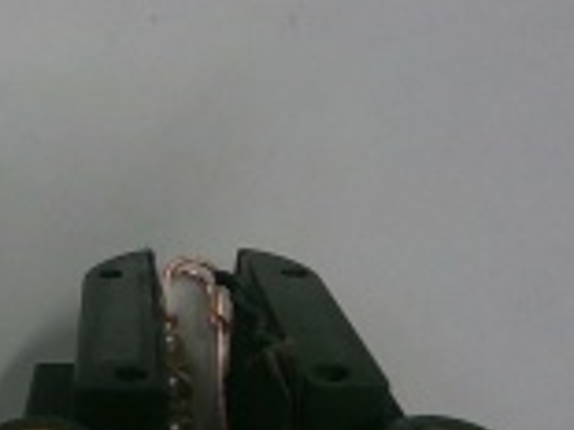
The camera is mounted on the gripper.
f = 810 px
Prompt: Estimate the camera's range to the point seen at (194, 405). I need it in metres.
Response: 0.096 m.

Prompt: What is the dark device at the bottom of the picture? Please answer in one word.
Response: Gripper

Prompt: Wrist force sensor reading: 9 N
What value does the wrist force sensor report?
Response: 9 N

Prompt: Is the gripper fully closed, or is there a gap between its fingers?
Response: Partly open, with a gap

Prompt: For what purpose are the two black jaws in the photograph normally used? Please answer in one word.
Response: Grasping

